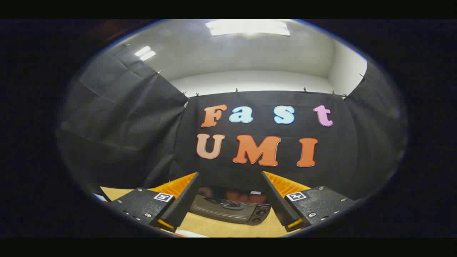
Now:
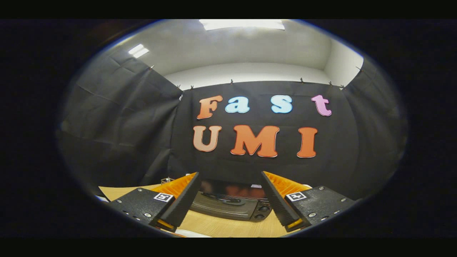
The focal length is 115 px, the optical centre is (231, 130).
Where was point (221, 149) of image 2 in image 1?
[223, 157]
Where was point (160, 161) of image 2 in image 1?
[163, 165]
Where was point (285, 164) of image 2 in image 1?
[285, 172]
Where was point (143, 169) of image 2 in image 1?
[145, 172]
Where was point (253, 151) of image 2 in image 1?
[254, 160]
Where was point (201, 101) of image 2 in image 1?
[206, 109]
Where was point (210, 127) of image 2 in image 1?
[214, 136]
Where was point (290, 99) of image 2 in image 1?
[292, 110]
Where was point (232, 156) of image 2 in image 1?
[234, 164]
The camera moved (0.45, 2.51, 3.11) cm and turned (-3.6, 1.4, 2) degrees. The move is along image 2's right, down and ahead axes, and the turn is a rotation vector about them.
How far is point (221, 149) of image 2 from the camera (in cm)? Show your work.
In image 1: (223, 157)
Lens distortion: too large to triangulate
Depth ~ 86.6 cm
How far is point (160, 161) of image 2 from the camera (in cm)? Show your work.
In image 1: (163, 165)
Lens distortion: too large to triangulate
Depth ~ 96.5 cm
